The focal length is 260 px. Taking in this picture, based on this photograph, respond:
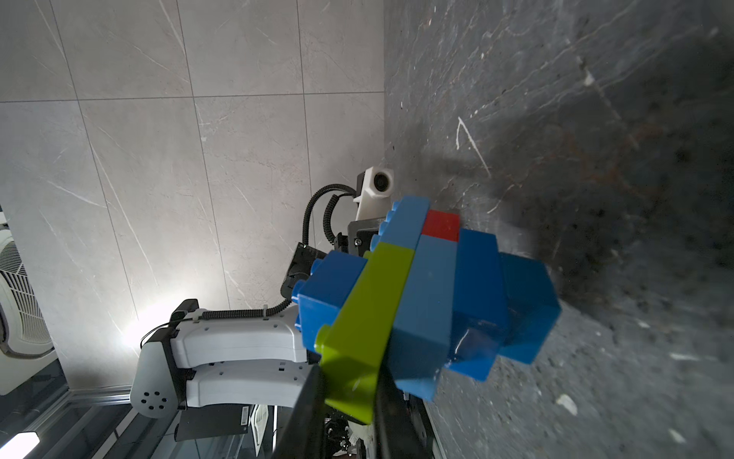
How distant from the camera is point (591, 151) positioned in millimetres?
109

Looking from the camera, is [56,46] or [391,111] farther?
[56,46]

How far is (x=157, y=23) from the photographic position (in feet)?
1.70

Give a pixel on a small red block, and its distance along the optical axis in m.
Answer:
[440, 227], 0.136 m

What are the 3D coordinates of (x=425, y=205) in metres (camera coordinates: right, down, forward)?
(0.043, -0.014, 0.153)

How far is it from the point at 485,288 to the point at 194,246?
695mm

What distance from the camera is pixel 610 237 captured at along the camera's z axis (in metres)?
0.10

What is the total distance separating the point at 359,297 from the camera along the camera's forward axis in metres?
0.09

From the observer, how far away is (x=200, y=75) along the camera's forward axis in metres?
0.55

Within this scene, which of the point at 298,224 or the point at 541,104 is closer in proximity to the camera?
the point at 541,104

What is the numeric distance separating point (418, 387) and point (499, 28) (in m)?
0.20

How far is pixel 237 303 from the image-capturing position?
680mm

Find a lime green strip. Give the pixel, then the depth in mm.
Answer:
(365, 329), 82 mm

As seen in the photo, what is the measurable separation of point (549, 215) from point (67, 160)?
87.7 cm

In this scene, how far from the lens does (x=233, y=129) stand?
579 millimetres

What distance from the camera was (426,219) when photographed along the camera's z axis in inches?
5.59

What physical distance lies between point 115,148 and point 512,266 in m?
0.78

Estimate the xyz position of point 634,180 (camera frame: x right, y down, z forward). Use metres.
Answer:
(0.103, -0.017, 0.095)

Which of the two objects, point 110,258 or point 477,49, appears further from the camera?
point 110,258
